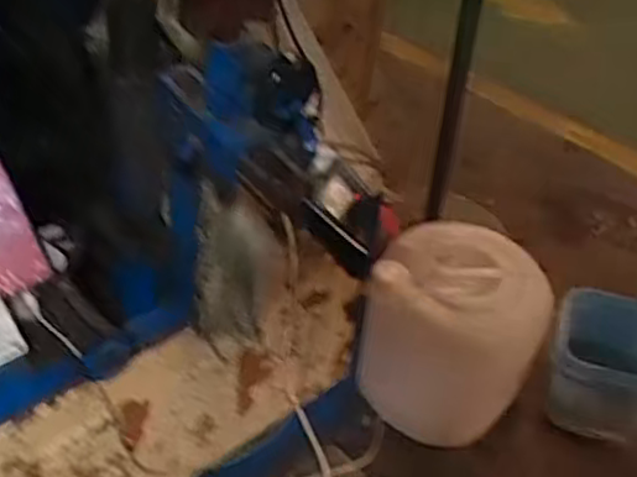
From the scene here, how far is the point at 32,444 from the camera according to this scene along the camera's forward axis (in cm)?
85.1

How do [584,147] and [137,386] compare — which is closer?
[137,386]

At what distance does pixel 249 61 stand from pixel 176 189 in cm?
27.6

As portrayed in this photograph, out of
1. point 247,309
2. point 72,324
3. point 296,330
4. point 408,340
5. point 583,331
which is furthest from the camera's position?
point 583,331

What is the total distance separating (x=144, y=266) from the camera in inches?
38.09

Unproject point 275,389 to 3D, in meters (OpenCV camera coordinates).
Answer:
(-0.063, 0.220, 1.142)

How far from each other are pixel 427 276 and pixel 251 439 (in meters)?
0.426

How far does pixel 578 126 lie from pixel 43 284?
142.9cm

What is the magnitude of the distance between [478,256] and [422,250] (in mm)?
96

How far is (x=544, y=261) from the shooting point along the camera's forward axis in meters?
2.035

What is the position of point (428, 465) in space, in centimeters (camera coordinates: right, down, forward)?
(20.9, 43.1, 150.2)

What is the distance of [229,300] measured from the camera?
35.72 inches

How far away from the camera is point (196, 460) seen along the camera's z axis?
1092 mm

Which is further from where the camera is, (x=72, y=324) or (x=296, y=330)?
(x=296, y=330)

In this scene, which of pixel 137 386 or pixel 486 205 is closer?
pixel 137 386

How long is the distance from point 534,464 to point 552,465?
3.9 cm

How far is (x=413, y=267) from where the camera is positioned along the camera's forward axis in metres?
1.363

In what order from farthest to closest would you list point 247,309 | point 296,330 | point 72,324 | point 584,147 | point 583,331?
point 584,147
point 583,331
point 296,330
point 247,309
point 72,324

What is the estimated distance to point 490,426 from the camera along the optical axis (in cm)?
154.0

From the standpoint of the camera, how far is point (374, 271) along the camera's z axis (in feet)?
4.448

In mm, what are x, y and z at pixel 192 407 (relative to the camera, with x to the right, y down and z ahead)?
(-166, 222, 1027)

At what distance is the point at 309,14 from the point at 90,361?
2.248 feet

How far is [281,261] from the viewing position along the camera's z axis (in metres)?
0.942
